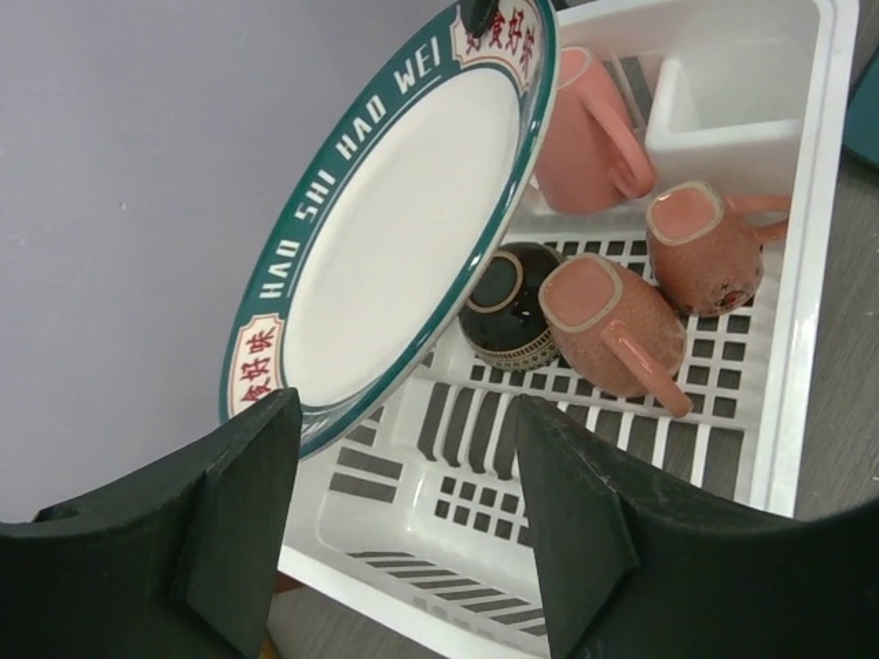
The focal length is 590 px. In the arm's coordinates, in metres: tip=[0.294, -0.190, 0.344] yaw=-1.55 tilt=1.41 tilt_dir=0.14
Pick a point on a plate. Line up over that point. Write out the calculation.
Plate: pixel (393, 220)
Where the gripper would land: (707, 551)
Offset right in the picture ~ -0.036 m
Offset up in the picture ~ 0.103 m
Picture right, in the arm's axes = (cos(yaw), sin(yaw)) = (cos(-1.55), sin(-1.55)) = (0.021, -1.000)
Picture up, in the arm's axes = (-sin(yaw), cos(yaw)) = (1.000, 0.021)
Move = offset right * picture right + offset up * picture up = -0.036 * (0.021, -1.000) + 0.103 * (1.000, 0.021) = (0.102, 0.038) m
Target = tip + move = (0.294, -0.190) + (0.102, 0.038) = (0.396, -0.152) m
Length of the move = sqrt(0.102**2 + 0.038**2) = 0.109 m
Lined up before the move (within 0.02 m)? 0.109 >= 0.02, so no
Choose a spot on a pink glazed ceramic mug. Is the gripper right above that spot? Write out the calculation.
Pink glazed ceramic mug: pixel (592, 172)
Where the gripper would land: (707, 551)
Offset right in the picture ~ -0.002 m
Offset up in the picture ~ 0.256 m
Picture right, in the arm's axes = (cos(yaw), sin(yaw)) = (cos(-1.55), sin(-1.55)) = (0.021, -1.000)
Picture up, in the arm's axes = (-sin(yaw), cos(yaw)) = (1.000, 0.021)
Move = offset right * picture right + offset up * picture up = -0.002 * (0.021, -1.000) + 0.256 * (1.000, 0.021) = (0.256, 0.007) m
Target = tip + move = (0.294, -0.190) + (0.256, 0.007) = (0.550, -0.183) m
Length of the move = sqrt(0.256**2 + 0.007**2) = 0.256 m
Lined up (within 0.02 m)? 0.256 >= 0.02, so no
